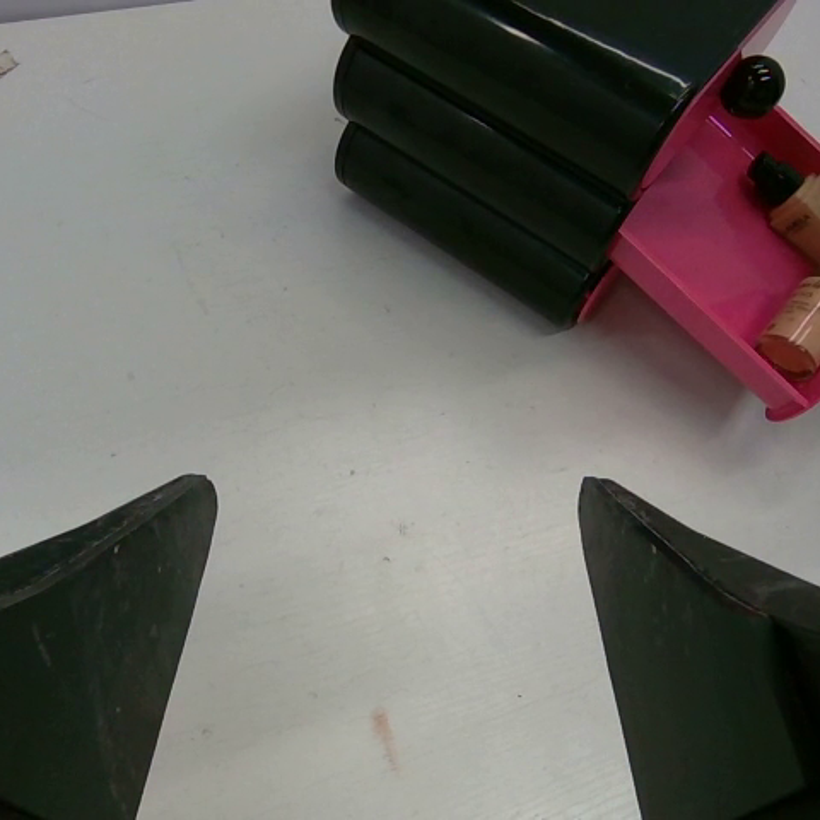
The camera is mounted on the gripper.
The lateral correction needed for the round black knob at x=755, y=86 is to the right.
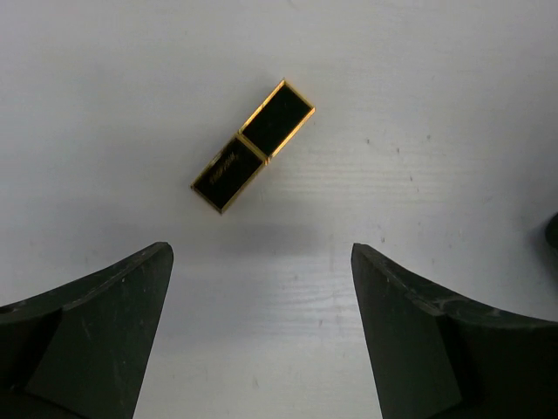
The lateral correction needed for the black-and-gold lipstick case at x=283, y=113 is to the right.
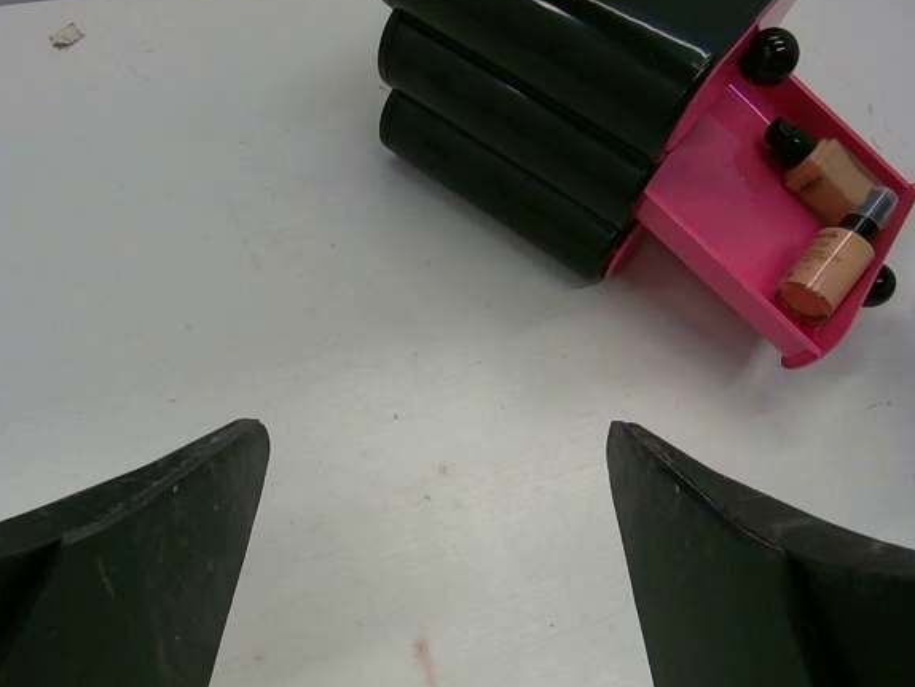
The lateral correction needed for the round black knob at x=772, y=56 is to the right.
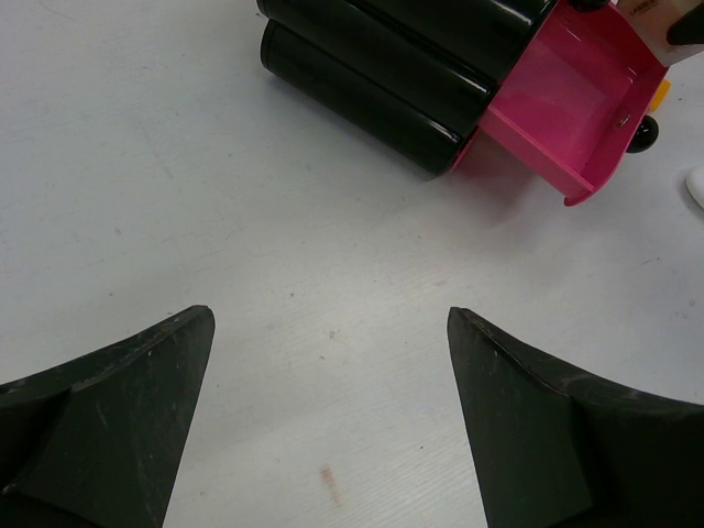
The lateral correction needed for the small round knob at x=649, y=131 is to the right.
